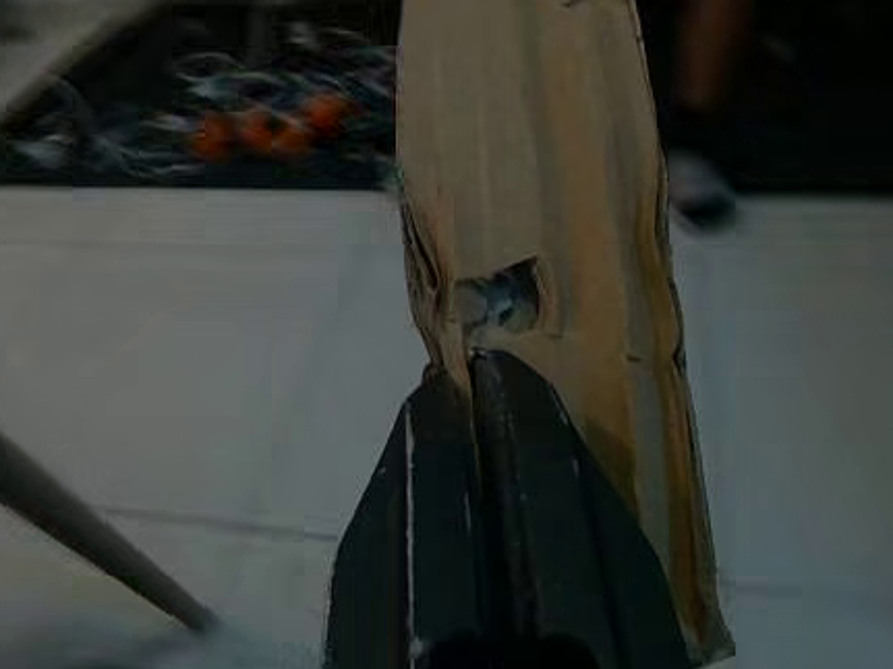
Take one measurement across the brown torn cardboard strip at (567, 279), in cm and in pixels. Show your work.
Actual size ≈ 4.0 cm
Opposite edges: (410, 302), (671, 264)
Size in the image = sqrt((671 - 410)^2 + (302 - 264)^2) = 264 px
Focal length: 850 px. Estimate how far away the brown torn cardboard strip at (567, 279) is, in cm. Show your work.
Depth = focal length * actual size / size in the image = 850 * 4.0 / 264 = 12.9 cm
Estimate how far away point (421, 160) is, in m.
0.140
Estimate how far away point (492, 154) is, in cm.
13.7
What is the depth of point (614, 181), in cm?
13.0
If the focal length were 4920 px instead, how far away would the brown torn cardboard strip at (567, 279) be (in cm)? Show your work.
Depth = focal length * actual size / size in the image = 4920 * 4.0 / 264 = 74.5 cm
